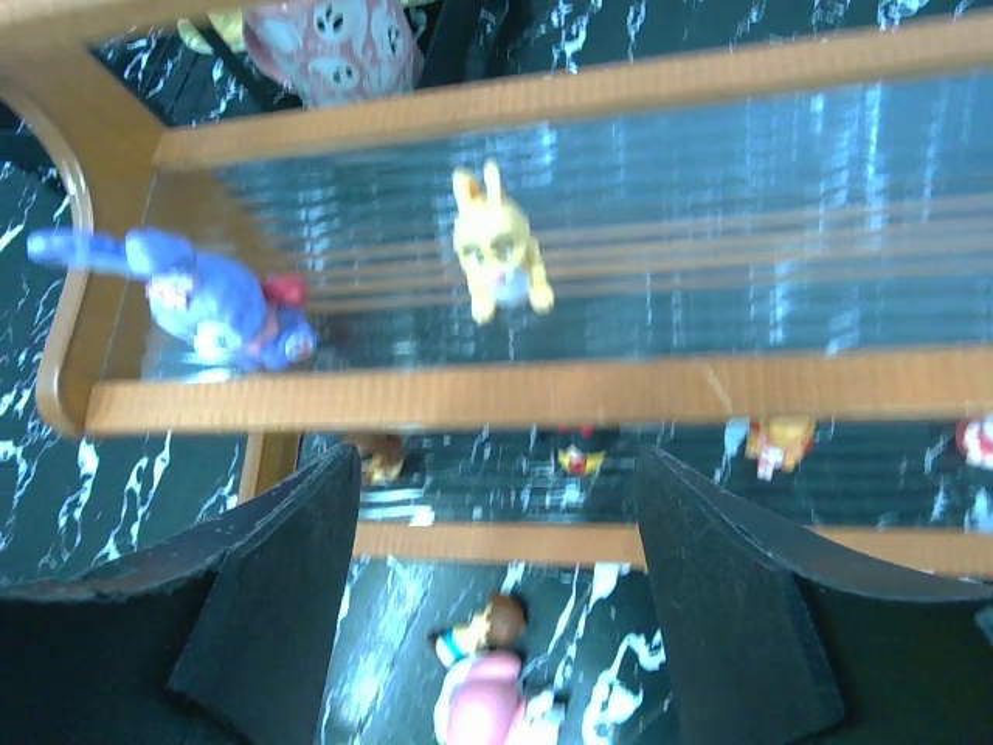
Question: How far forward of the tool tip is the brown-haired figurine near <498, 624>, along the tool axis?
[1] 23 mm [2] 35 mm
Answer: [1]

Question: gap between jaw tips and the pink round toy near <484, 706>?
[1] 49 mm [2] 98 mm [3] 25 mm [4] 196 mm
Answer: [4]

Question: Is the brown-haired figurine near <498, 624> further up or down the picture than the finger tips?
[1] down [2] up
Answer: [1]

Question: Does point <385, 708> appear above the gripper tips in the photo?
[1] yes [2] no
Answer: [2]

